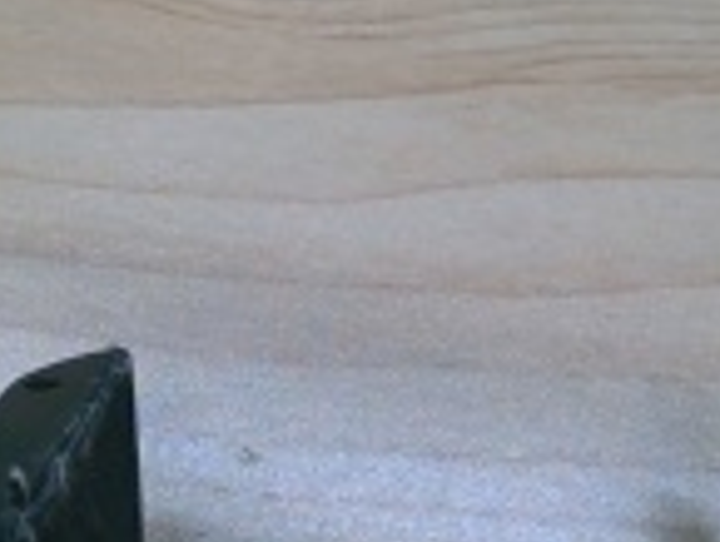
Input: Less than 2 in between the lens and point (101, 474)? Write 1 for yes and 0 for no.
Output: 0
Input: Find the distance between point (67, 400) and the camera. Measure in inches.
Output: 3.3
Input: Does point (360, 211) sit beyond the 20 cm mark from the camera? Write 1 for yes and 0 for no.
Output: 0
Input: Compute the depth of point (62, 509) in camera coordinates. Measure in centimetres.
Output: 7.2
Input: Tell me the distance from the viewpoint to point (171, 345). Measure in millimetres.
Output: 119
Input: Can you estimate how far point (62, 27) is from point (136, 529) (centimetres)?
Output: 7.5
